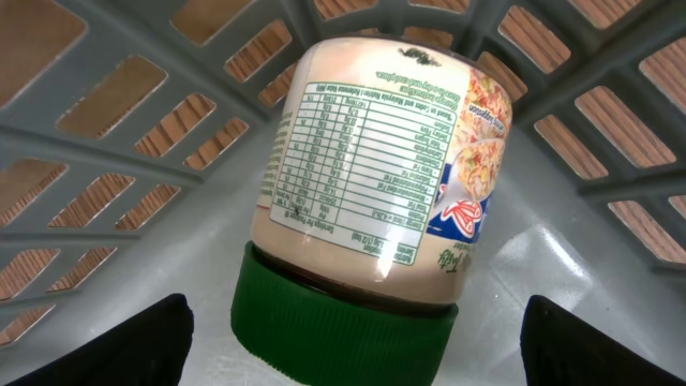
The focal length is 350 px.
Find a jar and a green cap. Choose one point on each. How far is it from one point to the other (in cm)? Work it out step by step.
Jar: pixel (389, 148), depth ≈ 7.9 cm
Green cap: pixel (334, 342), depth ≈ 7.8 cm
Difference in the image plane ≈ 4.5 cm
Depth difference = 7.9 − 7.8 = 0.1 cm
Total distance = √(difference in the image plane² + depth difference²) = √(4.5² + 0.1²) = 4.5 cm
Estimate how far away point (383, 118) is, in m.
0.080
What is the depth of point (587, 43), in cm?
8.0
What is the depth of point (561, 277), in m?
0.136
